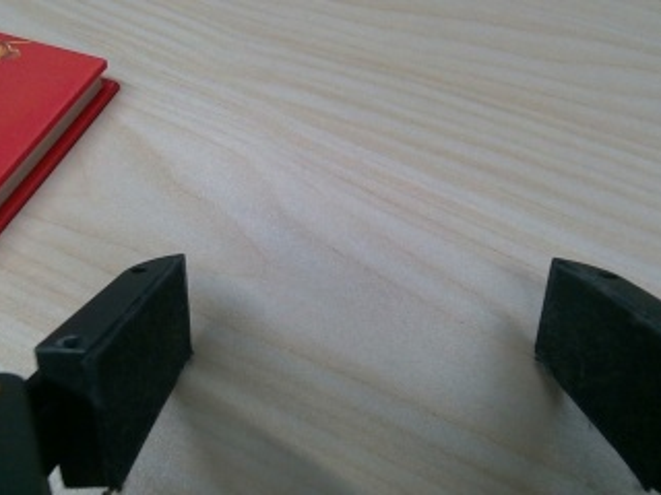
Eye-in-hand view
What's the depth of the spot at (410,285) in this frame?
11.0 cm
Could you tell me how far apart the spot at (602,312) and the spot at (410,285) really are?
4.4 cm
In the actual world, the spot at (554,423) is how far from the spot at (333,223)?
6.8 cm
